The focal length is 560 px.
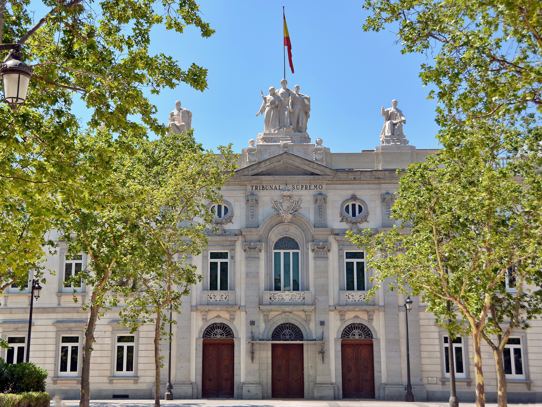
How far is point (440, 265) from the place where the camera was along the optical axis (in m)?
18.3

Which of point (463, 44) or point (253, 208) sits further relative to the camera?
point (253, 208)

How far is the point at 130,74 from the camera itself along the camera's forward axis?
40.6 ft

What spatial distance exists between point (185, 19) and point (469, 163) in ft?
34.5

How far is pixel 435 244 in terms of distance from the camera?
60.7 ft

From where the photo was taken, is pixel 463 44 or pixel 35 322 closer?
pixel 463 44

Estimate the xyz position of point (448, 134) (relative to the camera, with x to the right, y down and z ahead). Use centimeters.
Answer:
(399, -155, 1263)

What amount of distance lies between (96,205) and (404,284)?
12.4m

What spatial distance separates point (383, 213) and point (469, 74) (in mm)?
18822

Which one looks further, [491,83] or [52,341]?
[52,341]

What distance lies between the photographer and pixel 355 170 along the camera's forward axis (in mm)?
30537

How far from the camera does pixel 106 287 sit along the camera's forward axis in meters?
20.8

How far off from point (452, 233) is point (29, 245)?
552 inches

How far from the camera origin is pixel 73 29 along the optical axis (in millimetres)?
12359

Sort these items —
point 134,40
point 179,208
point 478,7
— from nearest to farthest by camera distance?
1. point 478,7
2. point 134,40
3. point 179,208

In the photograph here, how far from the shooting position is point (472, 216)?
19163 mm

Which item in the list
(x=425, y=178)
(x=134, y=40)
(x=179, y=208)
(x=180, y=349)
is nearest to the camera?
(x=134, y=40)

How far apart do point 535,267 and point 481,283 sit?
182 centimetres

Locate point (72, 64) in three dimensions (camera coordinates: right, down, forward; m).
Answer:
(-4.20, -2.93, 11.84)

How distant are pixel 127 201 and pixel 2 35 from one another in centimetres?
687

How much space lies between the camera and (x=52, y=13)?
11.7 m

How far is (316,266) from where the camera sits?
29909 mm

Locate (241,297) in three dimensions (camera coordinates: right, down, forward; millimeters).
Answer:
(-1592, 4976, 29861)
